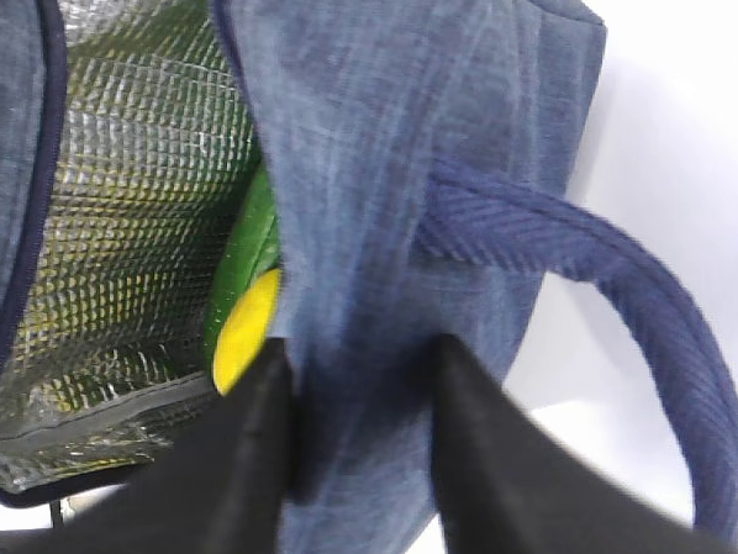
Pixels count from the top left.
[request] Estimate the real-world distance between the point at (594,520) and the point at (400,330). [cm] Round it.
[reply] 5 cm.
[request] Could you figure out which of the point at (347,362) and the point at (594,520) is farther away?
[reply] The point at (347,362).
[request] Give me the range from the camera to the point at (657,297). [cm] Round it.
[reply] 11 cm.
